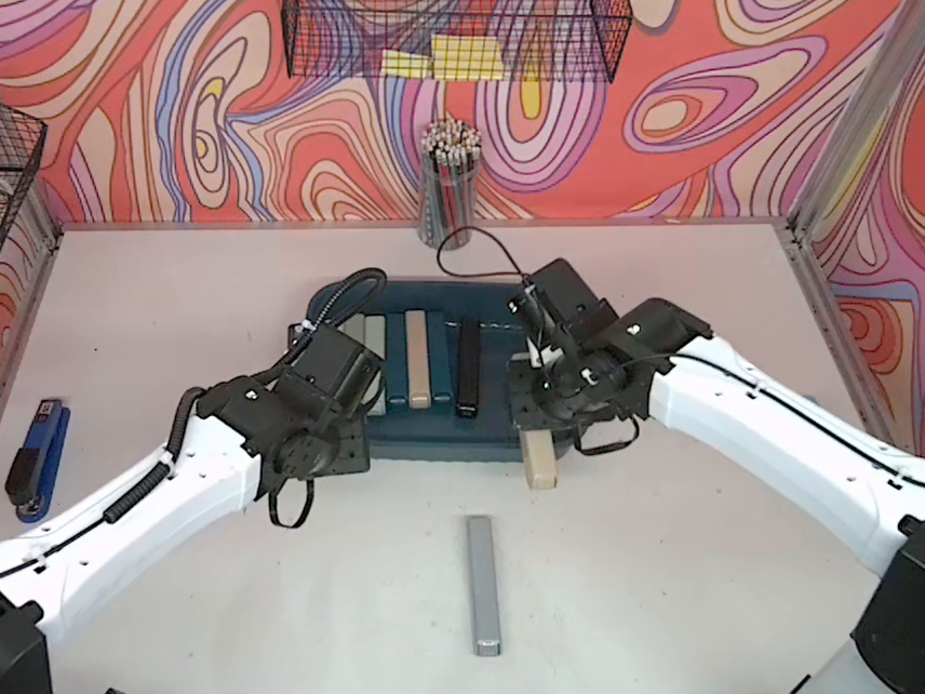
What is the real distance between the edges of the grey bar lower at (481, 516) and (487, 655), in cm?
14.1
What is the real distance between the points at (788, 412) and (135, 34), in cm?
87.7
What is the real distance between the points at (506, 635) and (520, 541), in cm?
10.5
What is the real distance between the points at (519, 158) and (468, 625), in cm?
66.3
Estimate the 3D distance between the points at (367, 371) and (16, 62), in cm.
69.9
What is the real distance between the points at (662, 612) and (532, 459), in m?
0.243
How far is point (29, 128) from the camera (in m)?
0.868
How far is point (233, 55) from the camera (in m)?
1.046
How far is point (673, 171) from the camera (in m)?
1.196
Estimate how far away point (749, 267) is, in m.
1.185
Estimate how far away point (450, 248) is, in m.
1.187
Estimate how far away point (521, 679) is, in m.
0.825
